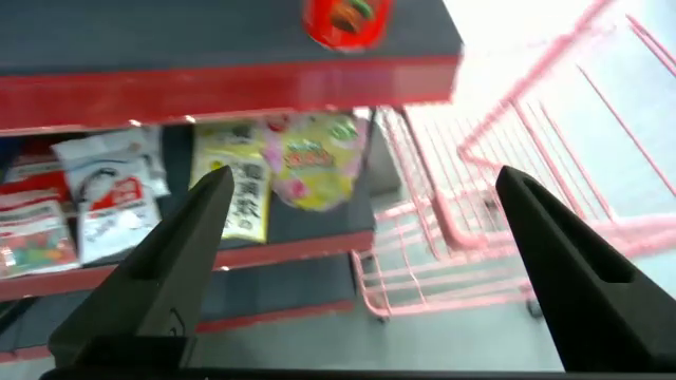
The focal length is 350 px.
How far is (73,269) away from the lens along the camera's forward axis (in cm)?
58.2

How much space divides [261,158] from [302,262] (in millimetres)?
445

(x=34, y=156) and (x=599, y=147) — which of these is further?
(x=599, y=147)

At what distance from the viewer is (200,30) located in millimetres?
259

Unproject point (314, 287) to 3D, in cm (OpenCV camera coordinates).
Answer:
(-6.6, 27.6, 100.0)

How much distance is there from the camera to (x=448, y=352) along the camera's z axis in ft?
3.457

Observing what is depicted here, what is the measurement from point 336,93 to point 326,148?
0.262 meters

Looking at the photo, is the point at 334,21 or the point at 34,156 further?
the point at 34,156

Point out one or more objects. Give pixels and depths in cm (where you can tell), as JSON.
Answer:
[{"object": "pink wire cart", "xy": [461, 234]}, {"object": "red can", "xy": [345, 21], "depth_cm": 23.9}]

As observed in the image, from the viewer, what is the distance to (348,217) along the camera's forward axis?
659 mm

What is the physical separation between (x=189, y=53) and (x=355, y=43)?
12.0cm

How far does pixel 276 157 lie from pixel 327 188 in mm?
109

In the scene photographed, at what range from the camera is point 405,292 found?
106.4 cm

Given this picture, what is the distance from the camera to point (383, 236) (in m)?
1.171

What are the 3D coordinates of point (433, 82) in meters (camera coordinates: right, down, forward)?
(0.081, -0.092, 0.287)

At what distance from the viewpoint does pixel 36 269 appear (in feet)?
1.870

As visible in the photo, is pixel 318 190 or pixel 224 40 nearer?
pixel 224 40

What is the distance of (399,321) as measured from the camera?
107.9 centimetres
